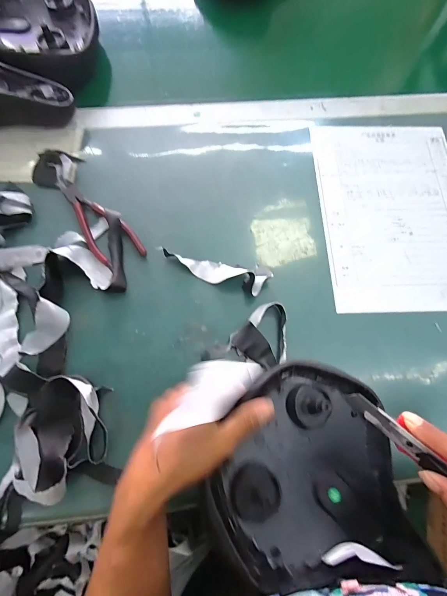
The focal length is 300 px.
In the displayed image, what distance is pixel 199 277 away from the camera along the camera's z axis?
0.375 meters

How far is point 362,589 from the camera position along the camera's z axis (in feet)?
0.661

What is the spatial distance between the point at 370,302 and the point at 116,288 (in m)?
0.319

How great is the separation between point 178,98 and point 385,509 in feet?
1.940

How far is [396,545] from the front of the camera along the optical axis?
0.889 feet

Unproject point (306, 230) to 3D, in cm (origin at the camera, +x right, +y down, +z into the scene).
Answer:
(11.1, -9.0, 40.3)

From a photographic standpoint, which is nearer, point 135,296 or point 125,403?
point 125,403

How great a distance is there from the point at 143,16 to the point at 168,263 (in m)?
0.502

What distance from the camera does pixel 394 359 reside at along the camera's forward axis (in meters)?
0.381

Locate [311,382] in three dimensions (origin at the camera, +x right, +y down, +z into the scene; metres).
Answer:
(0.086, 0.083, 0.295)

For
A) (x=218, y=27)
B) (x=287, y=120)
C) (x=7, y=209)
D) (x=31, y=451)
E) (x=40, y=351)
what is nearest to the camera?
(x=31, y=451)

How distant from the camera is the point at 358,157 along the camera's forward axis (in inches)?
17.63

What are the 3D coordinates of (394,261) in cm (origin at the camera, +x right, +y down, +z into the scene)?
(22.6, -4.9, 40.0)

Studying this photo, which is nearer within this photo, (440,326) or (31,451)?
(31,451)

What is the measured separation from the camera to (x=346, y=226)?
16.18 inches

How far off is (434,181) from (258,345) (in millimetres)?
358

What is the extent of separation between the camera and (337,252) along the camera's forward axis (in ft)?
1.309

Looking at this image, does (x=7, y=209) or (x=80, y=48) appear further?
(x=80, y=48)

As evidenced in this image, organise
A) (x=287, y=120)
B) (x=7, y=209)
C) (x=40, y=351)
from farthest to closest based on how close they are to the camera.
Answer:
(x=287, y=120) > (x=7, y=209) > (x=40, y=351)

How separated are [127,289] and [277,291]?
0.631 feet

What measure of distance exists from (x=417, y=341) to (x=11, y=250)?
1.677ft

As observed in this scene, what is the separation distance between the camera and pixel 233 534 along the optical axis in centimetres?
23.5

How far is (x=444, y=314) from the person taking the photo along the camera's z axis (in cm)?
36.8
